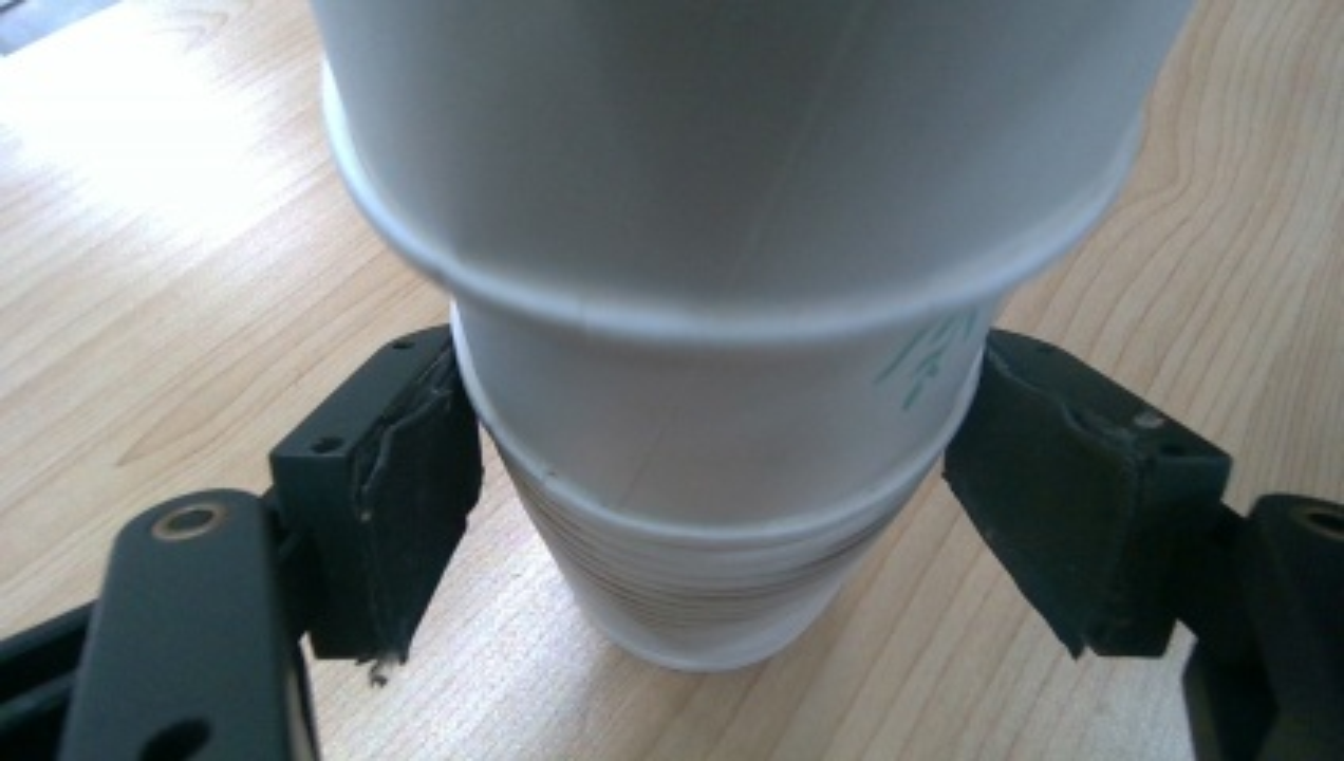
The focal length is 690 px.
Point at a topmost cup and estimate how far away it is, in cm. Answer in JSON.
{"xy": [711, 163], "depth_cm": 3.7}
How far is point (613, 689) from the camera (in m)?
0.158
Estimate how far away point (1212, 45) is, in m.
0.277
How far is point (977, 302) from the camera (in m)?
0.047
